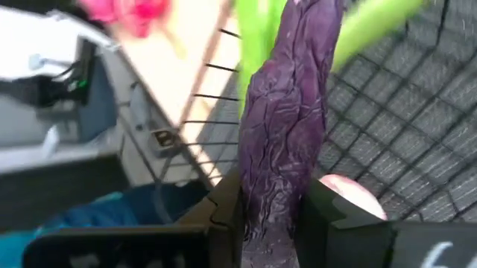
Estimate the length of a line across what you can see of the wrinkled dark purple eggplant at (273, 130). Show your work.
Real size: about 2.6 cm
Edges: (240, 126), (323, 138)
Size in the image = sqrt((323 - 240)^2 + (138 - 126)^2) = 84 px
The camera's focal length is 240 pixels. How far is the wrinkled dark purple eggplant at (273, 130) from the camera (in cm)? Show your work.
Depth = focal length * real size / size in the image = 240 * 2.6 / 84 = 7.4 cm
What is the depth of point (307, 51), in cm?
6.8
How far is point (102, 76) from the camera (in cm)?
158.3
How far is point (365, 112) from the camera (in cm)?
23.4
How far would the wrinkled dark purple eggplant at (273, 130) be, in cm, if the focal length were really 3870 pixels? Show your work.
Depth = focal length * real size / size in the image = 3870 * 2.6 / 84 = 119.8 cm
